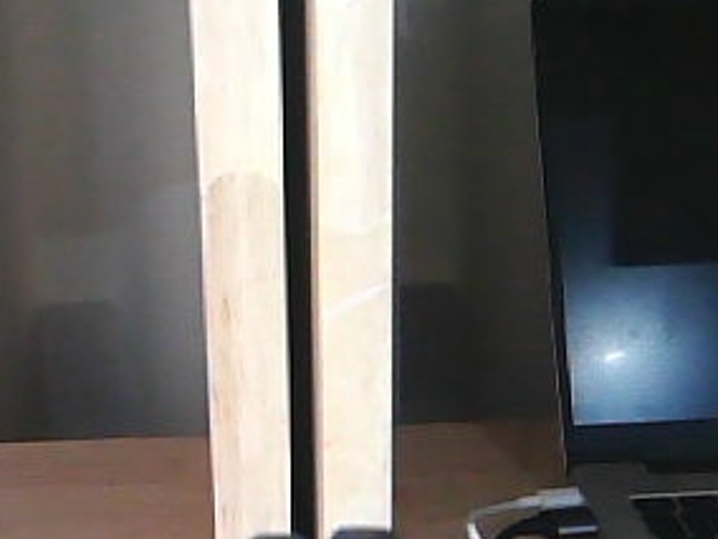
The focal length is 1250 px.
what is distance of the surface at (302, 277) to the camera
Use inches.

approx. 9.9 inches

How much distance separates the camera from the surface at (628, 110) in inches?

approx. 21.5 inches

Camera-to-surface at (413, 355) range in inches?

approx. 26.8 inches

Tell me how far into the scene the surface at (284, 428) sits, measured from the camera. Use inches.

approx. 10.2 inches

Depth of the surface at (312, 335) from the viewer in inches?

approx. 9.9 inches

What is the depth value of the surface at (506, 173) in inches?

approx. 25.5 inches

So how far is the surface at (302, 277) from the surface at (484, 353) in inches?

approx. 16.6 inches

